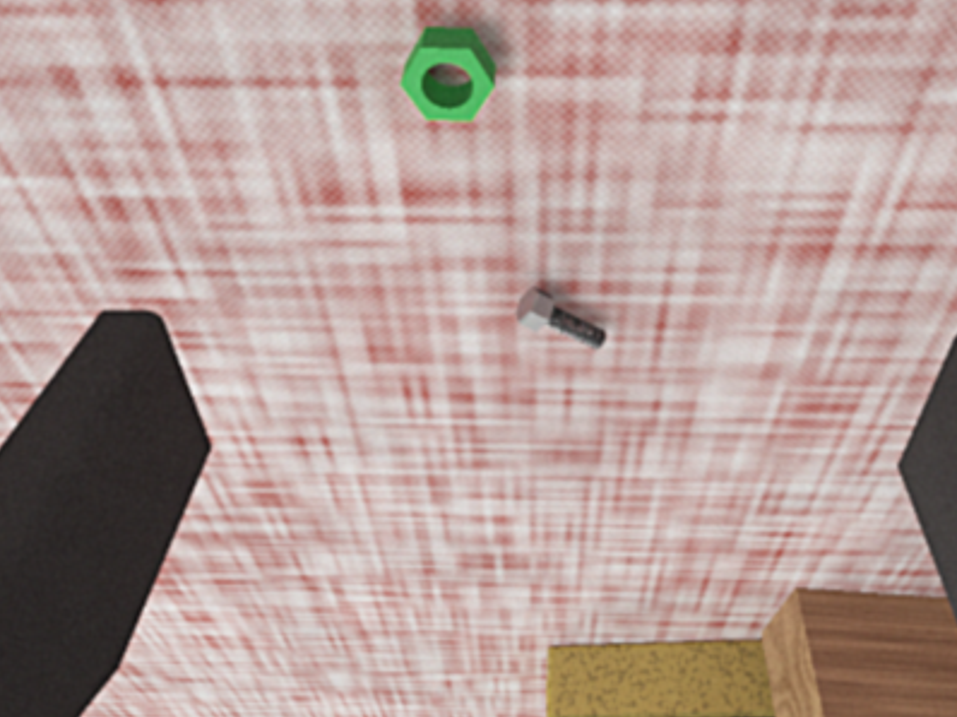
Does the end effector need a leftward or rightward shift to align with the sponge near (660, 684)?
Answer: Right.
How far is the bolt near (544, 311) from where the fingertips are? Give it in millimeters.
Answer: About 114 millimeters.
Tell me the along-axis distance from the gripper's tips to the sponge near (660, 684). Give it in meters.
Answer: About 0.104 meters.
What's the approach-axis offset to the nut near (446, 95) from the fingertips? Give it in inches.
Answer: About 3.5 inches.
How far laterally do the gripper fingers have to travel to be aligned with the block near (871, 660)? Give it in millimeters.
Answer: Right 126 millimeters.
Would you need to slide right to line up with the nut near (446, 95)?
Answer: No.
